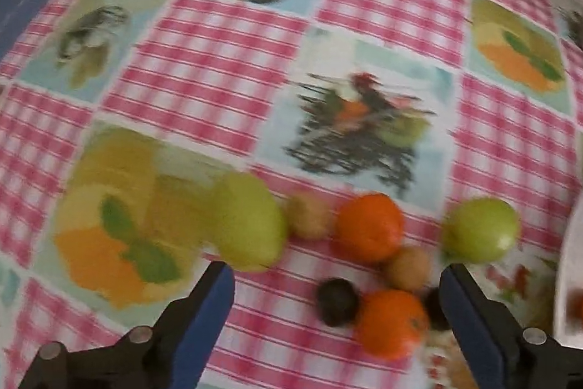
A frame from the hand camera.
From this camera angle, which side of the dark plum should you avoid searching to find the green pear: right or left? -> right
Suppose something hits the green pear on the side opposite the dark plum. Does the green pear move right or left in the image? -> right
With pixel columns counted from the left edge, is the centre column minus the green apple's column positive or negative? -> negative
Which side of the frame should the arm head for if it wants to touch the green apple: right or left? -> right
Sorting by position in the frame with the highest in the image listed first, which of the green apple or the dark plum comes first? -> the green apple
